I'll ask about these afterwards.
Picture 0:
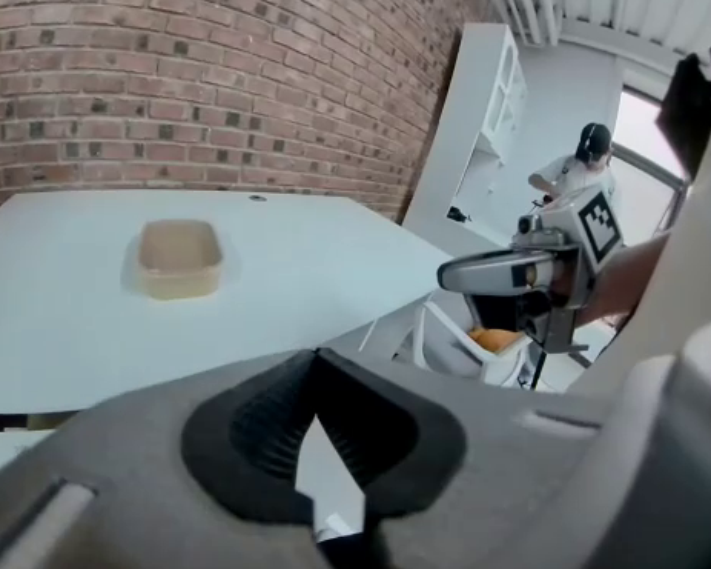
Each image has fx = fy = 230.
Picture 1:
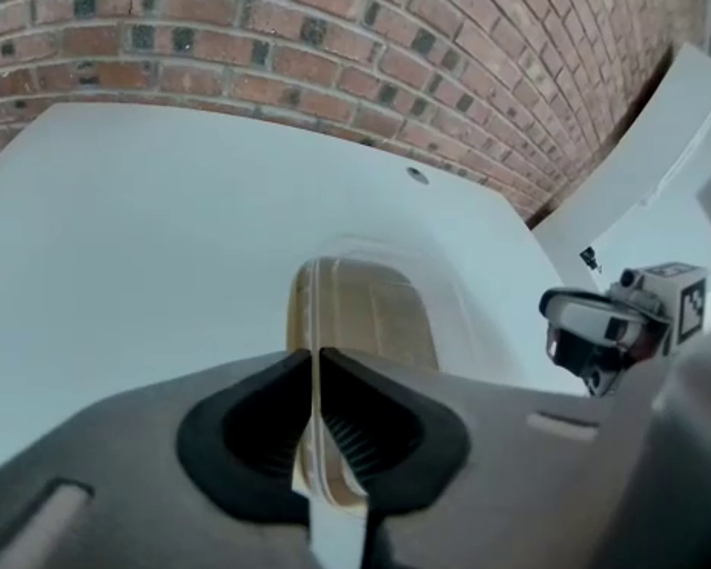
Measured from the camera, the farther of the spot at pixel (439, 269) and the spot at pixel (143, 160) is the spot at pixel (439, 269).
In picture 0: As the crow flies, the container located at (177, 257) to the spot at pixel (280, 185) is 565 mm.
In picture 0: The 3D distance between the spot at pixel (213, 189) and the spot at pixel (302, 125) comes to 391 mm.
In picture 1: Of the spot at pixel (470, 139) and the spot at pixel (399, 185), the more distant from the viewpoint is the spot at pixel (470, 139).
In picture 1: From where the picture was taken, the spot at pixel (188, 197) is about 193 mm away.
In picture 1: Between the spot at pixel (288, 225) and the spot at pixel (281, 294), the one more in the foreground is the spot at pixel (281, 294).
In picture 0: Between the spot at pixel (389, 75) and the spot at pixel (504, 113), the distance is 943 mm.
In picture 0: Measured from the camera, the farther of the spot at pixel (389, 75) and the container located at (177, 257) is the spot at pixel (389, 75).
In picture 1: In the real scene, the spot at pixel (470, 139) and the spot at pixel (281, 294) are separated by 626 mm, point to point.
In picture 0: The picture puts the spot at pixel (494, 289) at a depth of 203 mm.
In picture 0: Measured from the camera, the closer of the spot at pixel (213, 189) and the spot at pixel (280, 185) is the spot at pixel (213, 189).
